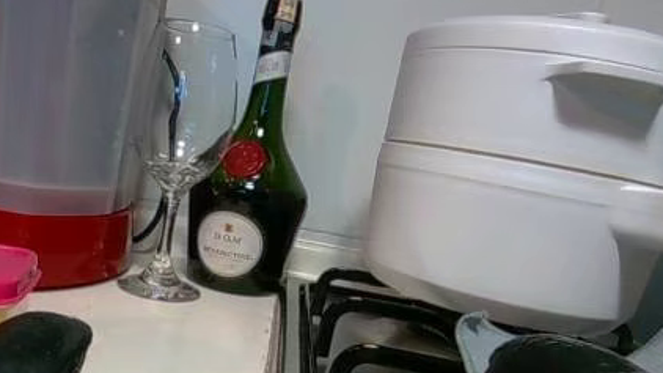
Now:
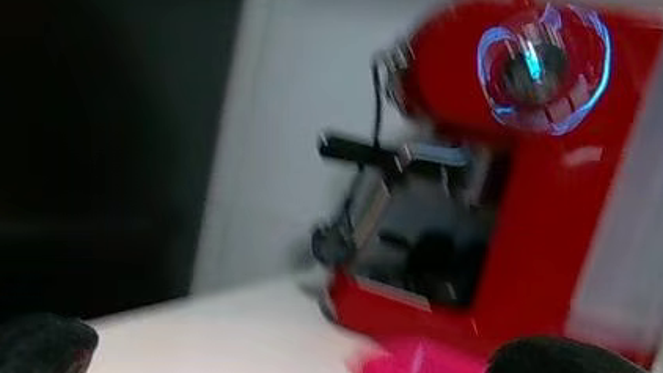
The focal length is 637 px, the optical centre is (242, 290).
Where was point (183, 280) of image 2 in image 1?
out of view
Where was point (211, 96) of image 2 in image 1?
out of view
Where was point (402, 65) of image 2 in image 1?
out of view
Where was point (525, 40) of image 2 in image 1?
out of view
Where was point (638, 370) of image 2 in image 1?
on the gripper
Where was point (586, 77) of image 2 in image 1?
out of view
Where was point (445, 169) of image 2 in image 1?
out of view
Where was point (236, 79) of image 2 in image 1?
out of view
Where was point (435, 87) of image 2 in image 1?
out of view
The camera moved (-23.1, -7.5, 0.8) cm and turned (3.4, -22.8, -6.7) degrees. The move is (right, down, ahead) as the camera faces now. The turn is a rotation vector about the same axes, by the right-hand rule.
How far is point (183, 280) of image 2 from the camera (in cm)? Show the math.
Match in image 1: out of view, so can't triangulate
Depth by eye ≈ 80.5 cm
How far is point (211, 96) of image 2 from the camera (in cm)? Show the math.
Match in image 1: out of view, so can't triangulate
Depth by eye ≈ 76.6 cm
